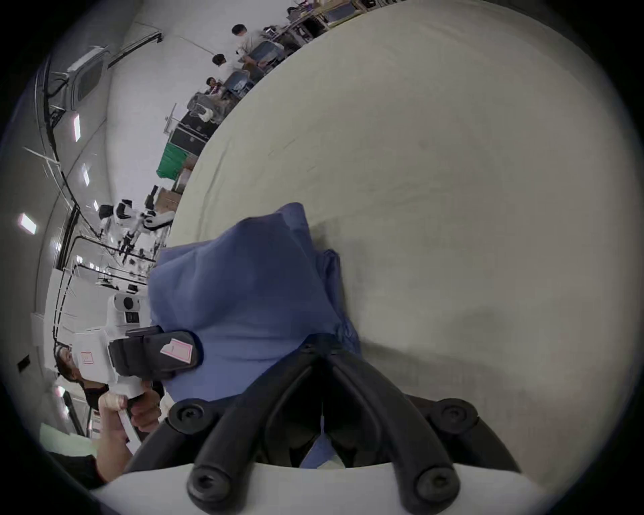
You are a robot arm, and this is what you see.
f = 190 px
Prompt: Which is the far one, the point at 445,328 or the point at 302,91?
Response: The point at 302,91

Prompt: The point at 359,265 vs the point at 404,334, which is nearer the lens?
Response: The point at 404,334

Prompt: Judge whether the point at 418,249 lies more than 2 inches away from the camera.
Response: Yes

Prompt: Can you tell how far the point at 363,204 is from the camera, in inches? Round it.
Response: Roughly 5 inches

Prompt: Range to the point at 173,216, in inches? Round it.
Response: Roughly 85 inches

